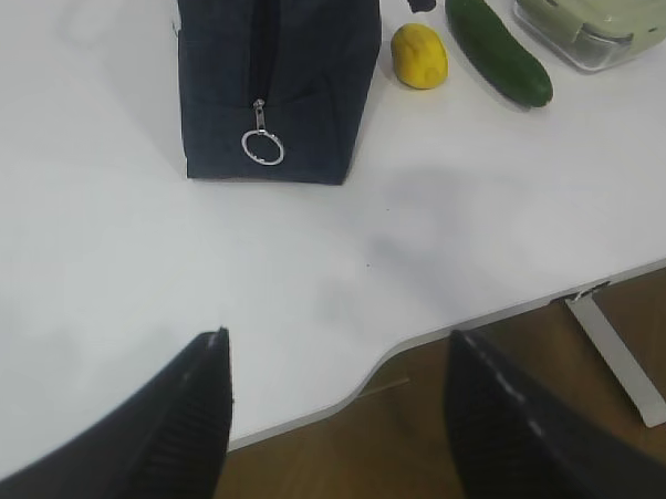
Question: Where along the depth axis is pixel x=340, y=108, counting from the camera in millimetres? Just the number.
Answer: 419

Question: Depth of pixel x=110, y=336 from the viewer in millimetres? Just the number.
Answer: 372

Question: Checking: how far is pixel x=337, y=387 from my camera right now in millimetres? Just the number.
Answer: 359

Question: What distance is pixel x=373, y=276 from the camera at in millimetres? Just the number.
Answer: 408

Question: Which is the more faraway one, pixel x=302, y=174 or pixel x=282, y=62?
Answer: pixel x=302, y=174

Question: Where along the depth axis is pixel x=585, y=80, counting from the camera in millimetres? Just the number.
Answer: 553

